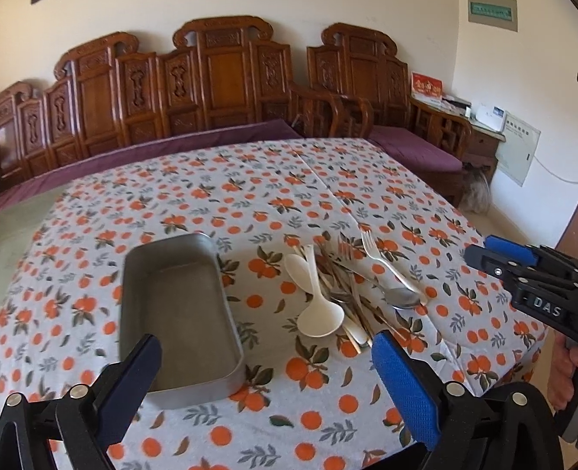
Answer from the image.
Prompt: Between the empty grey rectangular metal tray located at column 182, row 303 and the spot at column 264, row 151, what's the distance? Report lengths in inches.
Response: Looks like 21.0 in.

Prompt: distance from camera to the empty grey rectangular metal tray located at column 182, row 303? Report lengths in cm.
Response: That's 31.4 cm.

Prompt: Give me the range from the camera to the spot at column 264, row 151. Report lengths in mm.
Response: 730 mm, roughly.

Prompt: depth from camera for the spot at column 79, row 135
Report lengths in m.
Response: That's 1.039 m.

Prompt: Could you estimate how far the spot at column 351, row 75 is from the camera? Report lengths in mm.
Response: 1350 mm or so.

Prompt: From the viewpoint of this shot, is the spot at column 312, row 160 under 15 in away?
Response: No

